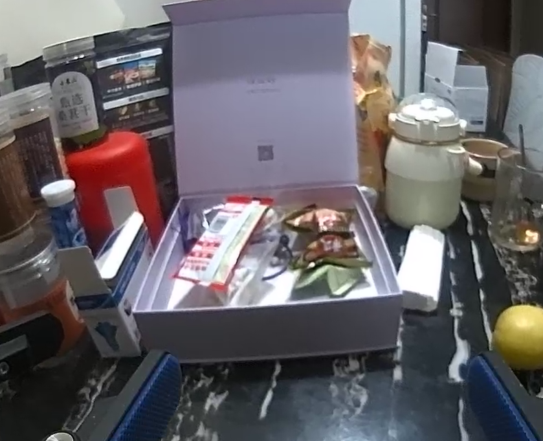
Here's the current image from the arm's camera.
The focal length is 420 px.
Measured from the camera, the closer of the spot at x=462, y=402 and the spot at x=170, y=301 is the spot at x=462, y=402.
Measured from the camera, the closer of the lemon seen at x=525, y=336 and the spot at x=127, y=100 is the lemon seen at x=525, y=336.
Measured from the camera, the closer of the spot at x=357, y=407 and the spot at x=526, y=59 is the spot at x=357, y=407.
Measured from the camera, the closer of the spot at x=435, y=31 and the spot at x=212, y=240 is the spot at x=212, y=240.
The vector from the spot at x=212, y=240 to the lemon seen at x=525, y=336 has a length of 305mm.
